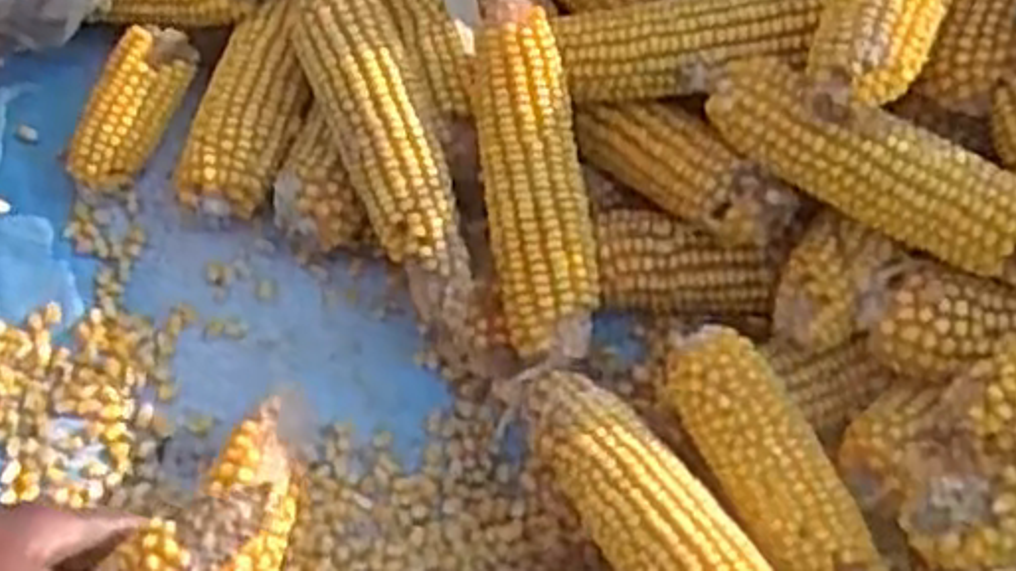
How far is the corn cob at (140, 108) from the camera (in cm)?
67.3
